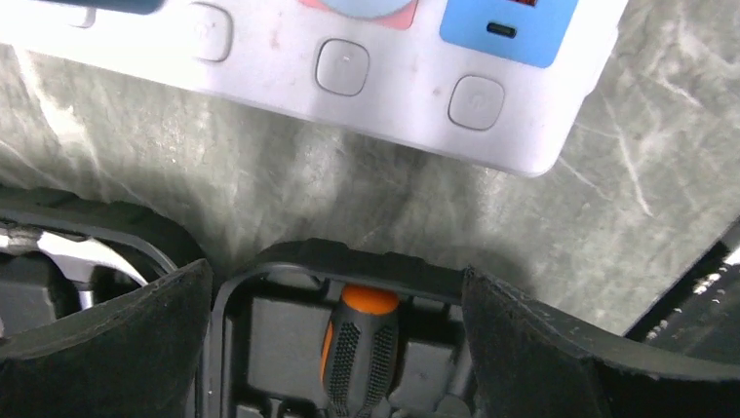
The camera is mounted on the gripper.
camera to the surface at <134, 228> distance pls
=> 15.6cm.
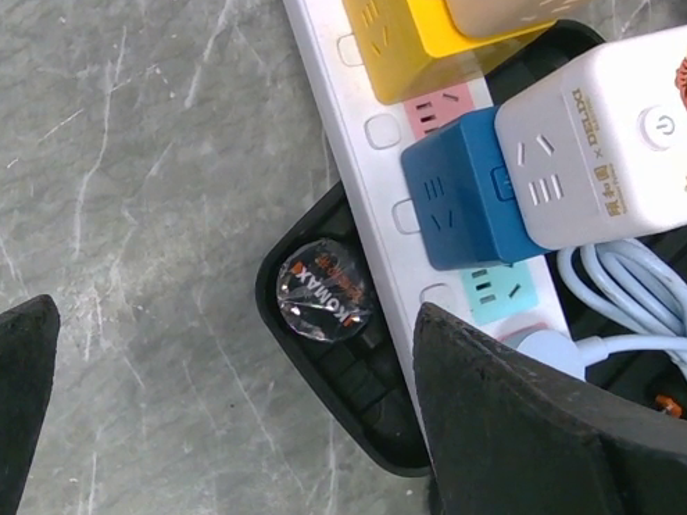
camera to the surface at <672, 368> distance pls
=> 36.0cm.
